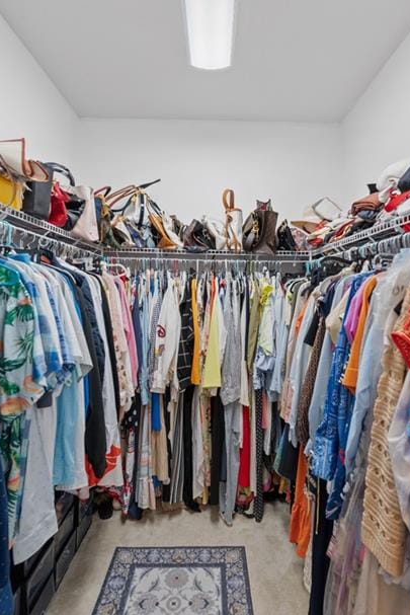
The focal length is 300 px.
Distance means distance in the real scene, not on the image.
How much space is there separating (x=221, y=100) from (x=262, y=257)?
3.71 feet

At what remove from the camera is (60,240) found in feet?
5.19

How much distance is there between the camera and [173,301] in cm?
177

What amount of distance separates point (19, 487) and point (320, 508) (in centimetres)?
100

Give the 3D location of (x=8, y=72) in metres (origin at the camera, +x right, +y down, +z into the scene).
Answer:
(-1.01, -1.22, 1.48)

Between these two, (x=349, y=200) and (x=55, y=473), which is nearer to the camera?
(x=55, y=473)

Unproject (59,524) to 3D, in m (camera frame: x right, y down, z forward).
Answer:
(-0.71, 1.05, 1.53)

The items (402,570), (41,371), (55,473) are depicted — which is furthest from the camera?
(55,473)

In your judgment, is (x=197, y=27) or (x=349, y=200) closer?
(x=197, y=27)

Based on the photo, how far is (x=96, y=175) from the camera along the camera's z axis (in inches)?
88.9

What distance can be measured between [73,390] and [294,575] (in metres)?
1.49

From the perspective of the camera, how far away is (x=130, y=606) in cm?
143

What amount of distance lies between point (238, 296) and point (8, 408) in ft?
4.24

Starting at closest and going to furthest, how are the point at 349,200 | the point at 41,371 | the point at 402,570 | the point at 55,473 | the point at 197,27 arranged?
the point at 402,570
the point at 41,371
the point at 55,473
the point at 197,27
the point at 349,200

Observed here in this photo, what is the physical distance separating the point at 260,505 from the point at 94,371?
146cm

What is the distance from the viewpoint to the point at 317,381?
3.71 ft

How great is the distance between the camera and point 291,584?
1.53m

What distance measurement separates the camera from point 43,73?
1759 mm

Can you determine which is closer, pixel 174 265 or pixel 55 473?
pixel 55 473

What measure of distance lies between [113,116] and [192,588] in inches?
117

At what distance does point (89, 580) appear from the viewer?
1.55 meters

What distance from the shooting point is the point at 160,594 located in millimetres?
1478

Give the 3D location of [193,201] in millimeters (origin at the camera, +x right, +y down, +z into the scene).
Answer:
(-84, -845, 2278)
